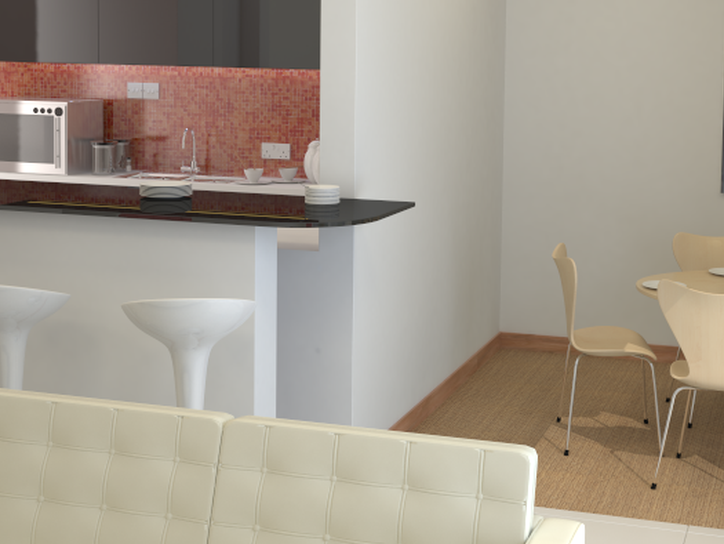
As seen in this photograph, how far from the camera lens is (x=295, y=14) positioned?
733 centimetres

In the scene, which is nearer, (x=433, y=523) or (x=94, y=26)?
(x=433, y=523)

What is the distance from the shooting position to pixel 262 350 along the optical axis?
4727 millimetres

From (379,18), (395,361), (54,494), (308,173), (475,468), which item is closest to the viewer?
(475,468)

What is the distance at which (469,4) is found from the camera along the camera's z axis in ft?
21.2

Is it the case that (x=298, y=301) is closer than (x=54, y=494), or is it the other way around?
(x=54, y=494)

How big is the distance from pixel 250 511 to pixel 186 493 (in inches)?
6.9

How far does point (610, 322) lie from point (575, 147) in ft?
3.53

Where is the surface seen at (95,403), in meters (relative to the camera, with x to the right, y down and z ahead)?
(-0.67, 0.33, 3.26)

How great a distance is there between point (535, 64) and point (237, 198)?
279cm

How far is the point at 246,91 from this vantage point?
7.92 meters

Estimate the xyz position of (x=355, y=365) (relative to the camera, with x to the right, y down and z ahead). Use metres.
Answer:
(-0.02, 0.39, 5.25)

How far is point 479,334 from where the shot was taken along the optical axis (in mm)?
7126

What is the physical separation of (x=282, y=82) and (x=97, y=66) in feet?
4.42

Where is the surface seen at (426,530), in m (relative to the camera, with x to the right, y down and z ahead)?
(0.15, 0.59, 2.91)

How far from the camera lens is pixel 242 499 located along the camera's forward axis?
10.1 feet

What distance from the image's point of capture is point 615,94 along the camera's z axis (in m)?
7.07

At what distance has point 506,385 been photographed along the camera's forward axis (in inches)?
267

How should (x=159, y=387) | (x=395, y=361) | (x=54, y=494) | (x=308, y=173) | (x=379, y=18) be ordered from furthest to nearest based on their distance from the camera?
(x=308, y=173)
(x=395, y=361)
(x=379, y=18)
(x=159, y=387)
(x=54, y=494)

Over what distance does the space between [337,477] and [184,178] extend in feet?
16.8

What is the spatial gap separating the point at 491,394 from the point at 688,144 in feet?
6.14

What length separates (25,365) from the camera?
5033mm
